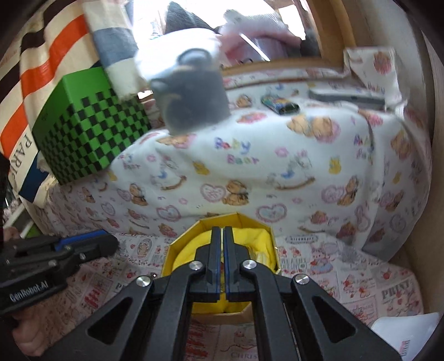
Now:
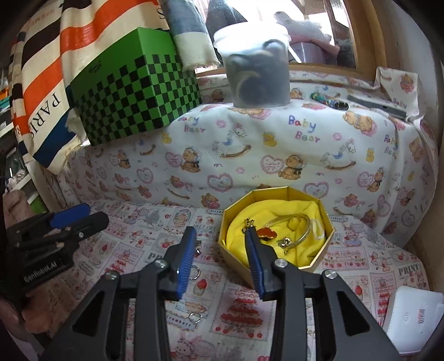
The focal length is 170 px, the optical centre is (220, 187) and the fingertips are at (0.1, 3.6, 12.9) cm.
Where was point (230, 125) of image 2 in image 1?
[160, 159]
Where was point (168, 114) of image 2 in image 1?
[107, 155]
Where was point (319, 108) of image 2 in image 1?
[257, 119]
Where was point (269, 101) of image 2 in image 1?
[196, 123]
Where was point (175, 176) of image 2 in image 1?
[130, 209]
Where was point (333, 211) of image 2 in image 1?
[299, 231]
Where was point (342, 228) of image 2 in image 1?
[309, 250]
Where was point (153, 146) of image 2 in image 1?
[105, 183]
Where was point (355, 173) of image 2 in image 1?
[317, 189]
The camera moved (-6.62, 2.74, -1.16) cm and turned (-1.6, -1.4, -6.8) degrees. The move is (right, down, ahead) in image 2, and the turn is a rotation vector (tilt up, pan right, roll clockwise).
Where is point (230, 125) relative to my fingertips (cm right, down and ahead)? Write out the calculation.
Match in image 1: (160, 159)
Lens distortion: small
Without the rotation = (160, 159) rotated by (1.6, 1.4, 6.8) degrees = (168, 148)
Parallax in x = 168 − 230 = -62 px
Pixels from centre = 168 − 220 = -52 px
Depth = (focal length × move right − pixels from centre × move ahead) ÷ parallax = (170 × (-6.62) − (-52) × (-1.16)) ÷ (-62) = (-1125.4 − 60.32) ÷ (-62) = -1185.72 ÷ (-62) = 19.1 cm
Right of the camera ≈ 1.1 cm
Down from the camera ≈ -7.3 cm
From the fingertips = (right, down, depth) − fingertips = (1.1, -7.3, 19.1) − (0.1, 3.6, 12.9) = (1.0, -10.9, 6.2) cm
Between the fingers? no
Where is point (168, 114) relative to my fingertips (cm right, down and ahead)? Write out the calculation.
Match in image 1: (107, 155)
Lens distortion: too large to triangulate
Depth ≈ 18.5 cm
Right of the camera ≈ -6.3 cm
Down from the camera ≈ -8.7 cm
From the fingertips = (right, down, depth) − fingertips = (-6.3, -8.7, 18.5) − (0.1, 3.6, 12.9) = (-6.4, -12.3, 5.6) cm
Between the fingers? no
